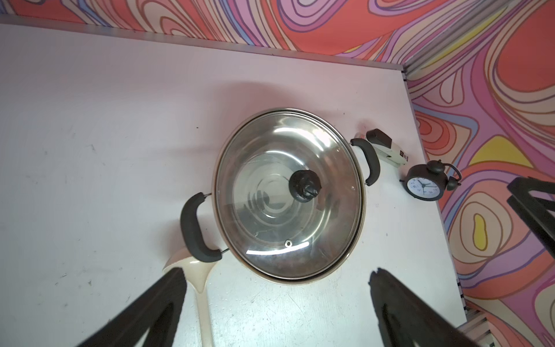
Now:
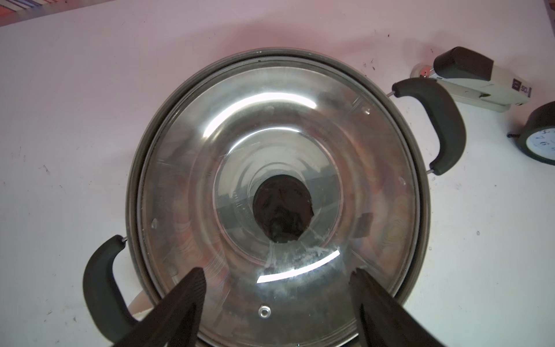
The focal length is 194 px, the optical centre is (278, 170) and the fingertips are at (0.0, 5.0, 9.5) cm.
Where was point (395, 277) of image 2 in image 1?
[347, 239]
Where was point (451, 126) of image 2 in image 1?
[375, 163]
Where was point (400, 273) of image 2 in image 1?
[350, 236]
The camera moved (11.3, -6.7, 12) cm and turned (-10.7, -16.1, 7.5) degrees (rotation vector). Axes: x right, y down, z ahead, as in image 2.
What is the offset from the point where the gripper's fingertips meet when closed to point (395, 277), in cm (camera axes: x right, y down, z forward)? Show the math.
In image 1: (347, 239)
Lens distortion: small
With the camera's turn undone = (347, 239) rotated by (10.7, 16.1, -7.5) degrees = (419, 194)
Disparity in y = 194 − 277 = -83 px
Pixels from centre = 194 − 170 = 24 px
Depth = (focal length × move down − pixels from centre × move ahead) ÷ disparity = (194 × (-6.7) − 24 × 12) ÷ (-83) = (-1299.8 − 288) ÷ (-83) = -1587.8 ÷ (-83) = 19.1 cm
Right of the camera ≈ 11.4 cm
Down from the camera ≈ 9.9 cm
Offset = (right, down, depth) − fingertips = (11.4, 9.9, 19.1) − (0.0, 5.0, 9.5) = (11.4, 4.9, 9.6) cm
If I closed now, would that point be between the fingertips? no
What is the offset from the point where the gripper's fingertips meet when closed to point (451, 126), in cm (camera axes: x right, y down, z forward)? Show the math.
In image 1: (375, 163)
Lens distortion: small
With the camera's turn undone = (375, 163) rotated by (10.7, 16.1, -7.5) degrees = (457, 100)
Disparity in y = 100 − 126 = -26 px
Pixels from centre = 100 − 170 = -70 px
Depth = (focal length × move down − pixels from centre × move ahead) ÷ disparity = (194 × (-6.7) − (-70) × 12) ÷ (-26) = (-1299.8 − (-840)) ÷ (-26) = -459.8 ÷ (-26) = 17.7 cm
Right of the camera ≈ 15.8 cm
Down from the camera ≈ -3.7 cm
Offset = (right, down, depth) − fingertips = (15.8, -3.7, 17.7) − (0.0, 5.0, 9.5) = (15.8, -8.7, 8.2) cm
If I closed now, would that point be between the fingertips? no
